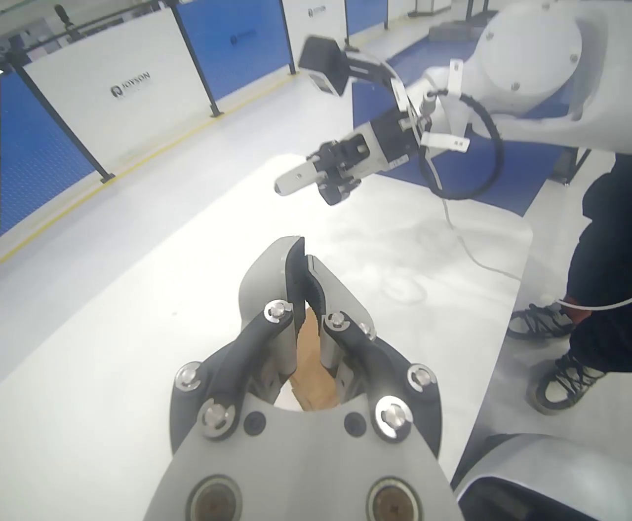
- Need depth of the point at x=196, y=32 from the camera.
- 91 in.
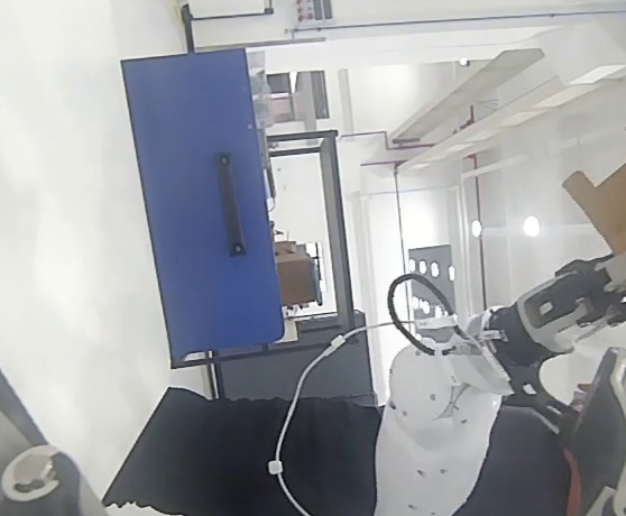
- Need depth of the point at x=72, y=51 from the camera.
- 19 in.
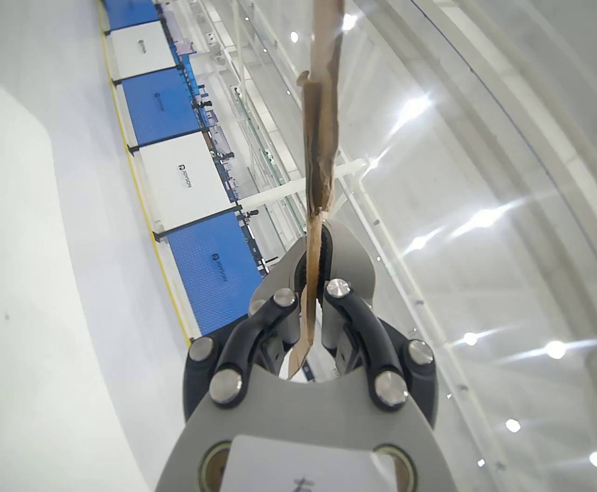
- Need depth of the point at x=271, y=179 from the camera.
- 202 in.
